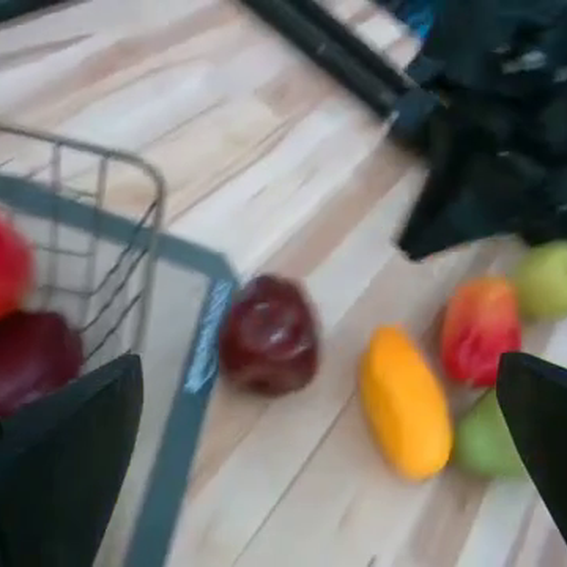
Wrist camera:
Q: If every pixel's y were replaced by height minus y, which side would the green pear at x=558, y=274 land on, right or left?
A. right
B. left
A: A
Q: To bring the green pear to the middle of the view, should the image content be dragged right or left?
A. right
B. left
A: B
